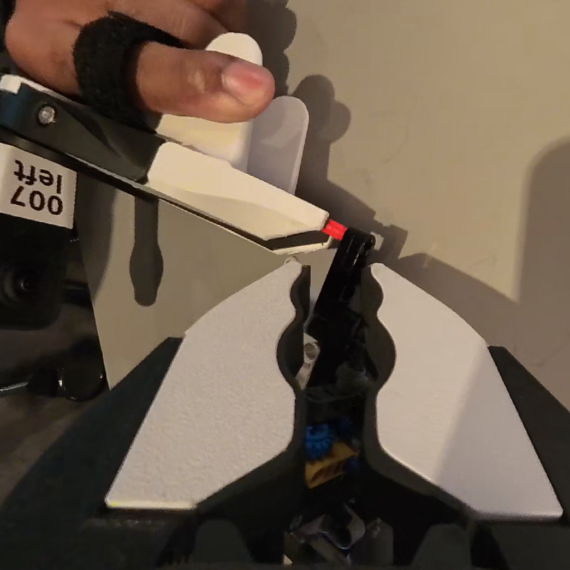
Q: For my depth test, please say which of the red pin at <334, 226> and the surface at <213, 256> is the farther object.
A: The surface at <213, 256>.
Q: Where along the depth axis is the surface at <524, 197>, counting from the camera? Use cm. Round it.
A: About 14 cm.
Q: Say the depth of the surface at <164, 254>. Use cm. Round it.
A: About 28 cm.
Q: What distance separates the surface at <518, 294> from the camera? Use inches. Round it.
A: About 5 in.
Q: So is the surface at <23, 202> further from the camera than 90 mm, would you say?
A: Yes.
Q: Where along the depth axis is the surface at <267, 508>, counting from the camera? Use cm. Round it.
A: About 7 cm.
